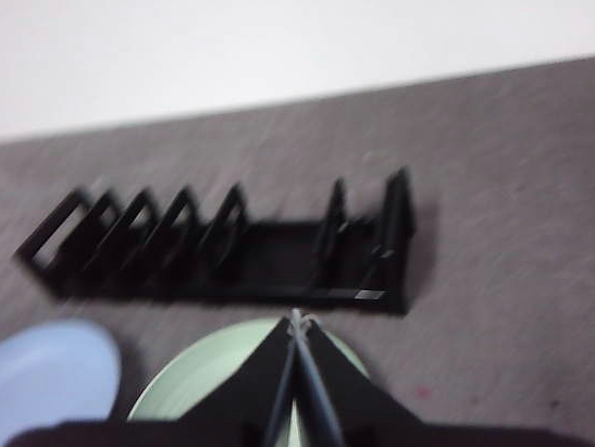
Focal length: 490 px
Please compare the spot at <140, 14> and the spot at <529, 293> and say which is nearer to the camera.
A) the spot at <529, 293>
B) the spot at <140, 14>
A) the spot at <529, 293>
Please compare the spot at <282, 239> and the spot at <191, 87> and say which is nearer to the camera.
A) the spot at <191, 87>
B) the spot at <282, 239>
B) the spot at <282, 239>
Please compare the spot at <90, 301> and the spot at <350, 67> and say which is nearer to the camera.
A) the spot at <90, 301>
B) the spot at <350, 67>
A) the spot at <90, 301>
